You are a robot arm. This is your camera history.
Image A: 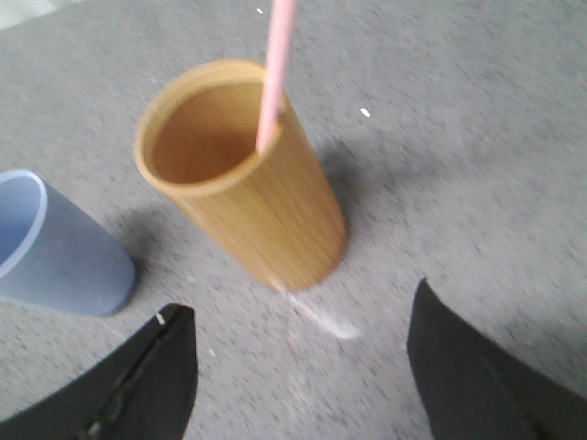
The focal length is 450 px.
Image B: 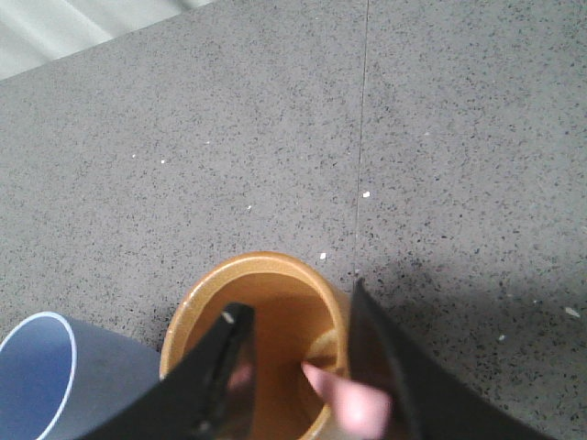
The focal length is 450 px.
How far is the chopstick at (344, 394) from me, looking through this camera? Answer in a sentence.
The camera is 10.5cm from the chopstick at (344, 394).

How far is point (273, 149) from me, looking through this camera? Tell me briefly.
Roughly 39.2cm.

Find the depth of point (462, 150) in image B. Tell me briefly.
Depth: 31.1cm.

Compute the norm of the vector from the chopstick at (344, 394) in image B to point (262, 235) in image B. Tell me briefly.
approx 25.7cm

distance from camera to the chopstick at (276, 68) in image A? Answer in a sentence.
It's about 18.3cm away.

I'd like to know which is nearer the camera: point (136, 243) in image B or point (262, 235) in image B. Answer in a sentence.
That would be point (262, 235) in image B.

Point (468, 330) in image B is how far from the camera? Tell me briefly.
About 26.3cm.

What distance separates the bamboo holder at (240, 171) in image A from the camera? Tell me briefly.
Looks like 20.1cm.

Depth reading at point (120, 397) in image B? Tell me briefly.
27.1cm from the camera.

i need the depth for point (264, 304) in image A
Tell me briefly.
Maybe 31.2cm.

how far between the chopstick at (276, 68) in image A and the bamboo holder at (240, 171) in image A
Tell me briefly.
Straight line: 4.7cm.

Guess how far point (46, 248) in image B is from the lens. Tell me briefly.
Maybe 47.9cm.

